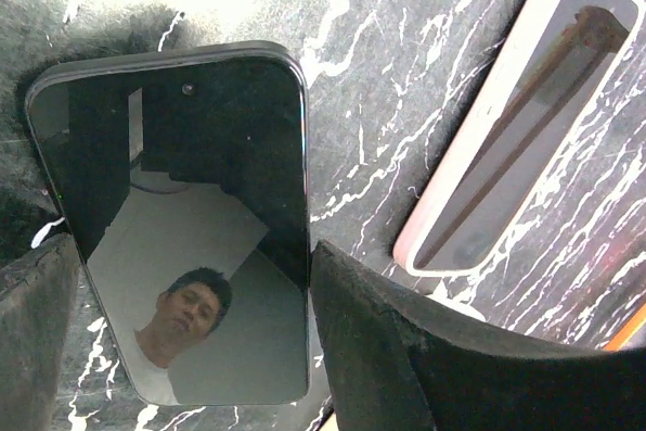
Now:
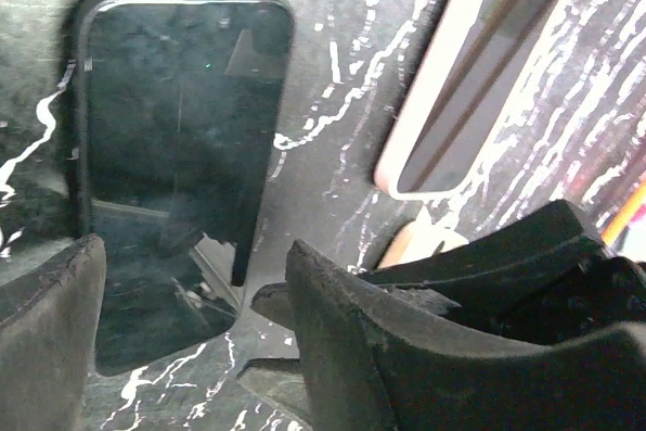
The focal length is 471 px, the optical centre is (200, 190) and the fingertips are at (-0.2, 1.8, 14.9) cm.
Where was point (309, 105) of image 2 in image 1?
[333, 184]
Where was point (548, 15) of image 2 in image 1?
[582, 106]
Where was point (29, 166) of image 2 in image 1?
[62, 230]
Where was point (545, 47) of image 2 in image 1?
[575, 135]
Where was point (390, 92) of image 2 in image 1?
[414, 174]
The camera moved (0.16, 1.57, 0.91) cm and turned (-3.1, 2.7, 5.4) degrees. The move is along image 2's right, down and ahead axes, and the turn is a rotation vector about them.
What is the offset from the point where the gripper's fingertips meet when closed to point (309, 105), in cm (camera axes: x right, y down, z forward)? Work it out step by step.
Same point in image 1: (333, 184)
Lens distortion: small
Without the rotation = (333, 184) rotated by (3.1, -2.7, -5.4) degrees = (307, 147)
Disparity in y = 147 - 105 = 42 px
Pixels from centre = 147 - 190 = -43 px
Depth = (focal length × move down - pixels from centre × move ahead) / disparity = (471 × 1.57 - (-43) × 0.91) / 42 = (739.47 - (-39.13)) / 42 = 778.6 / 42 = 18.5 cm
Right of the camera = (x - centre x) × depth / focal length = (309 - 200) × 18.5 / 471 = 4.3 cm
Down from the camera = (y - centre y) × depth / focal length = (105 - 190) × 18.5 / 471 = -3.3 cm
Offset = (right, down, depth) - fingertips = (4.3, -3.3, 18.5) - (-0.2, 1.8, 14.9) = (4.5, -5.1, 3.6) cm
Would the fingertips close on that exact spot? no
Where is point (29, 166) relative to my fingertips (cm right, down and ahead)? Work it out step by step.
Same point in image 1: (62, 230)
Lens distortion: small
Without the rotation = (62, 230) rotated by (3.1, -2.7, -5.4) degrees = (41, 219)
Disparity in y = 219 - 166 = 53 px
Pixels from centre = 219 - 190 = 29 px
Depth = (focal length × move down - pixels from centre × move ahead) / disparity = (471 × 1.57 - 29 × 0.91) / 53 = (739.47 - 26.39) / 53 = 713.08 / 53 = 13.5 cm
Right of the camera = (x - centre x) × depth / focal length = (29 - 200) × 13.5 / 471 = -4.9 cm
Down from the camera = (y - centre y) × depth / focal length = (166 - 190) × 13.5 / 471 = -0.7 cm
Offset = (right, down, depth) - fingertips = (-4.9, -0.7, 13.5) - (-0.2, 1.8, 14.9) = (-4.7, -2.5, -1.4) cm
Would the fingertips close on that exact spot? no
